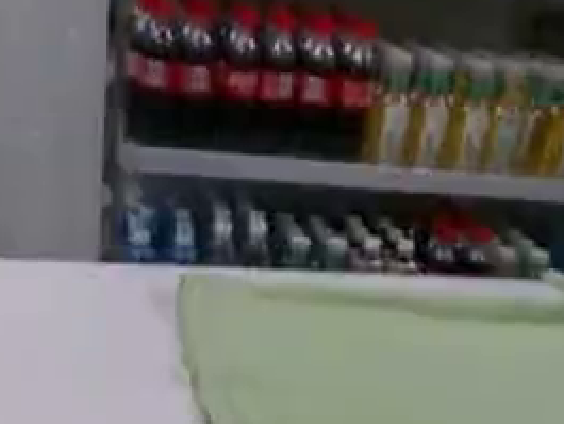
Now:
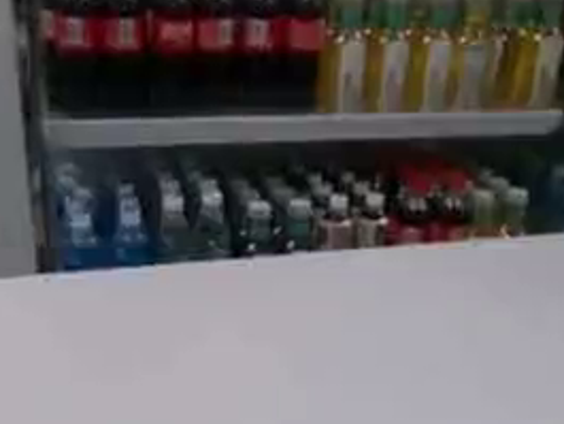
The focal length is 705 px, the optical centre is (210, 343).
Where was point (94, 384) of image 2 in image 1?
[149, 338]
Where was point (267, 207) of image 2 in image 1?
[306, 242]
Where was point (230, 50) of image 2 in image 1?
[288, 101]
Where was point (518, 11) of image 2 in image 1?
[552, 91]
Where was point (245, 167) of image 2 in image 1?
[291, 205]
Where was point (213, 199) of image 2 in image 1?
[260, 230]
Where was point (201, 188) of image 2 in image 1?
[250, 219]
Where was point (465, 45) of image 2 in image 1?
[500, 117]
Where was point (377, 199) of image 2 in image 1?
[408, 245]
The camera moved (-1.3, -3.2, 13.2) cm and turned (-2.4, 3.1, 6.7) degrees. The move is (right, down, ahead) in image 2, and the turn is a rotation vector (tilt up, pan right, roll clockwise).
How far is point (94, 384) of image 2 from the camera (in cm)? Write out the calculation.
Same point in image 1: (149, 338)
Lens distortion: small
Corrected for the turn = (149, 338) rotated by (2.4, -3.1, -6.7) degrees = (108, 318)
Disparity in y = 318 - 384 = -66 px
Pixels from centre = 318 - 343 = -25 px
Depth = (focal length * move down - pixels from centre * move ahead) / disparity = (705 * (-3.2) - (-25) * 13.2) / (-66) = (-2256 - (-330)) / (-66) = -1926 / (-66) = 29.2 cm
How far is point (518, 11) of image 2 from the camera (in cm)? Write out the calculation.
Same point in image 1: (552, 91)
Lens distortion: small
Corrected for the turn = (552, 91) rotated by (2.4, -3.1, -6.7) degrees = (479, 28)
Disparity in x = 479 - 518 = -39 px
Pixels from centre = 479 - 210 = 269 px
Depth = (focal length * move right - pixels from centre * move ahead) / disparity = (705 * (-1.3) - 269 * 13.2) / (-39) = (-916.5 - 3550.8) / (-39) = -4467.3 / (-39) = 114.5 cm
